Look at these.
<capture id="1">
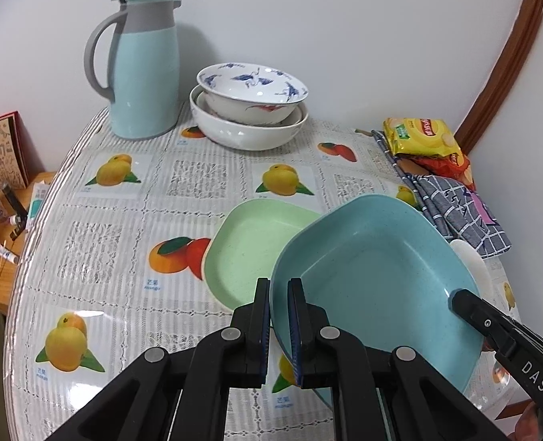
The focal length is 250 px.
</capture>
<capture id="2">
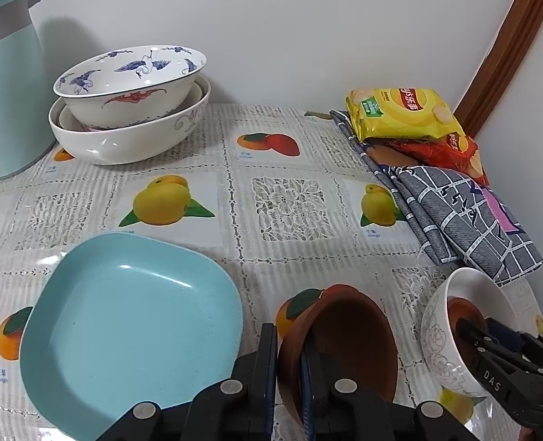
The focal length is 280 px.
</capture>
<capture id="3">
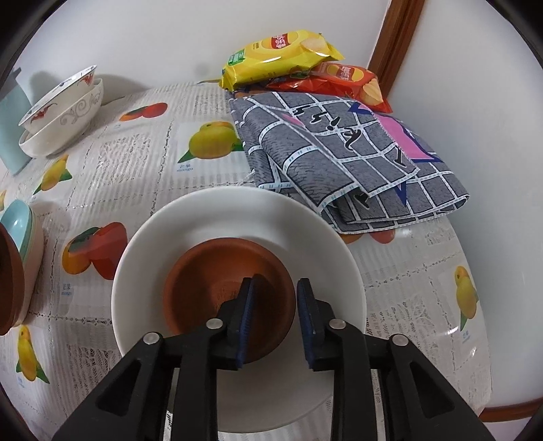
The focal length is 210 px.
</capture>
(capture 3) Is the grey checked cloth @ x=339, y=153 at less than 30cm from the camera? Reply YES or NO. YES.
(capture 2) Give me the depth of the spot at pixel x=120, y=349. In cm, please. Approx. 15.3cm.
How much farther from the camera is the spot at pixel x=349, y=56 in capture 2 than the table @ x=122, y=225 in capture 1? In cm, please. 16.4cm.
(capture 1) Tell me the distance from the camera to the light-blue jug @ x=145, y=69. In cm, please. Approx. 26.8cm.
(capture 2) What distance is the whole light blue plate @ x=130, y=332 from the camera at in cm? Approx. 16.3cm.
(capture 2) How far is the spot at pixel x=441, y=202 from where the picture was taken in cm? Approx. 28.4cm.
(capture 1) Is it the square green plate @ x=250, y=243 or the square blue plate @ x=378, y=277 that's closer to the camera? The square blue plate.
